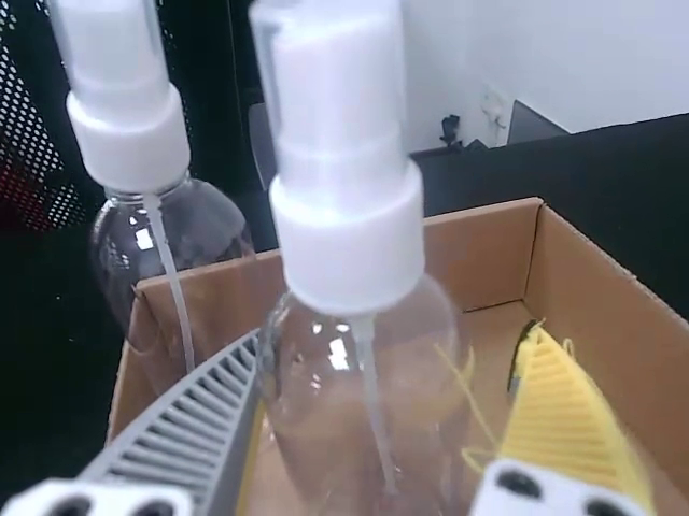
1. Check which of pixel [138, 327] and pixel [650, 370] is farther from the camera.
pixel [650, 370]
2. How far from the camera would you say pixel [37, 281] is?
approximately 11.3 inches
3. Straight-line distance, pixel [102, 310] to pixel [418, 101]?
approximately 67.4 inches
